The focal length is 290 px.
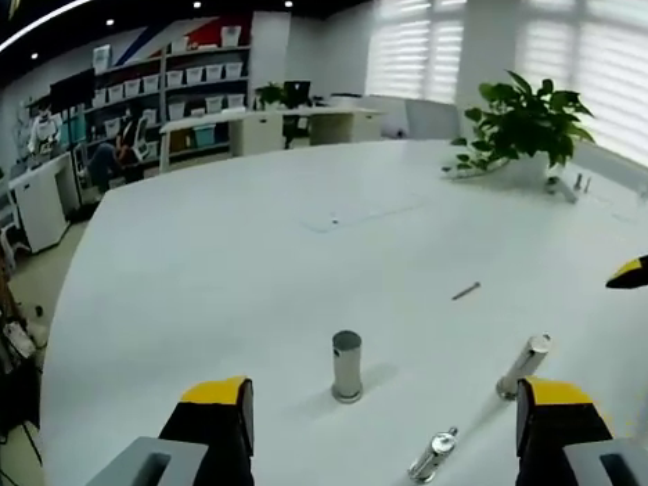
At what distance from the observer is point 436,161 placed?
2.996ft

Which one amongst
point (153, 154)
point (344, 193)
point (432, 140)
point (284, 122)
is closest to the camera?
point (344, 193)

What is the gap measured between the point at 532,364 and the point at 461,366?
0.072 meters

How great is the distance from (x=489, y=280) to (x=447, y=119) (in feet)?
4.554

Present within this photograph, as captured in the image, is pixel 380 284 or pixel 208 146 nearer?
pixel 380 284

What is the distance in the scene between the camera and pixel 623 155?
48.56 inches

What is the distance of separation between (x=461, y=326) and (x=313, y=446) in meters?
0.192

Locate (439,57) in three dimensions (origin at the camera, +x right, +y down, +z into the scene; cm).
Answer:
(116.9, -209.2, 259.5)

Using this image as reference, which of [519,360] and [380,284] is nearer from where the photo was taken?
[519,360]

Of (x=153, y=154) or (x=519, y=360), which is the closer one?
(x=519, y=360)

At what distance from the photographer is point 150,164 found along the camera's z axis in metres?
4.118

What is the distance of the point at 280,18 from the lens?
13.279ft

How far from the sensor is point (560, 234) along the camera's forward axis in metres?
0.456

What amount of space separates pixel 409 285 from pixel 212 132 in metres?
4.660

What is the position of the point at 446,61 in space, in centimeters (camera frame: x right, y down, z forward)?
(122.2, -200.6, 253.9)

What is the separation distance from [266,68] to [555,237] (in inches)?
202.79

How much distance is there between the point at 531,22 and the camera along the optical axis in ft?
5.084

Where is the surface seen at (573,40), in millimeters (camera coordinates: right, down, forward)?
(1895, -1735, 1279)

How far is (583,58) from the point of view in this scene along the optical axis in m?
1.275

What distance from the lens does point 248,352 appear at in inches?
10.00

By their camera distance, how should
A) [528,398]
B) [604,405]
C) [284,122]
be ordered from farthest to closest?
[284,122] > [604,405] > [528,398]

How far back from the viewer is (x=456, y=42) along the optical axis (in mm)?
2346

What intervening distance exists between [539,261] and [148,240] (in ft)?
2.137
